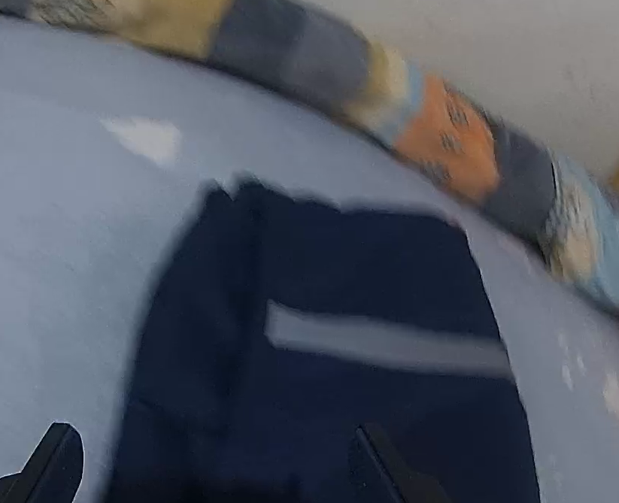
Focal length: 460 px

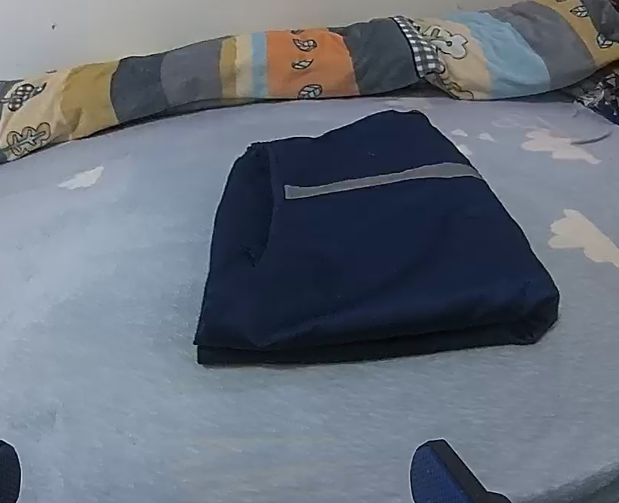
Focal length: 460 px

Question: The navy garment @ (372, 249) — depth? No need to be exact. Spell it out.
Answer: three hundred forty-eight millimetres

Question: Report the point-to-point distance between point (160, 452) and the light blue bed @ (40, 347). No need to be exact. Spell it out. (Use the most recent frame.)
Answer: one hundred fifty-nine millimetres

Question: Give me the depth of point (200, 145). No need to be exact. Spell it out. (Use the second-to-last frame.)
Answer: four hundred sixty-one millimetres

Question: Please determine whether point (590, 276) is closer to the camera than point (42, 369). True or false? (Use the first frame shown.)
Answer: false

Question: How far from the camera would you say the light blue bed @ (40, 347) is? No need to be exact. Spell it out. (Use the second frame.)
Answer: three hundred thirty-three millimetres

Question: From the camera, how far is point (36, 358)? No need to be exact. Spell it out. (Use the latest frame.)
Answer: three hundred twenty-three millimetres

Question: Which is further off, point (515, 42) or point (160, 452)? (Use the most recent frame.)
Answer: point (515, 42)

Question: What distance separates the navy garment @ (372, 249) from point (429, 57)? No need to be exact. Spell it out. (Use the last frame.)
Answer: six hundred twenty-nine millimetres

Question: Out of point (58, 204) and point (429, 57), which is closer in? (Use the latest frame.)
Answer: point (58, 204)

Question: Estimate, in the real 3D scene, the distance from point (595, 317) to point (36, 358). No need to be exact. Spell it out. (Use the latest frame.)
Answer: four hundred sixty-eight millimetres

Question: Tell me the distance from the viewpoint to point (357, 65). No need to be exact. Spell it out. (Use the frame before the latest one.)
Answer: six hundred forty-eight millimetres

